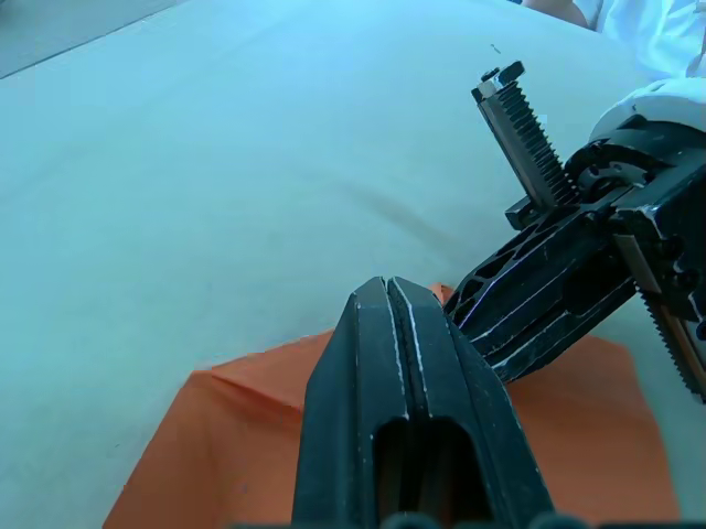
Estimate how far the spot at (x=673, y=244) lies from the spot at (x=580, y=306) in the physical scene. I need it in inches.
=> 1.0 in
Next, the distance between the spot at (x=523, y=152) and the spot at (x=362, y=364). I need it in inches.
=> 4.0 in
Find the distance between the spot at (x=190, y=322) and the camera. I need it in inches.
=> 6.0 in
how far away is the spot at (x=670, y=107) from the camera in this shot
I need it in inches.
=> 4.7 in
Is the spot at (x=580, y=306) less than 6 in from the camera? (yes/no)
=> yes
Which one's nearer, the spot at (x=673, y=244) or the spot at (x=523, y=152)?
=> the spot at (x=673, y=244)
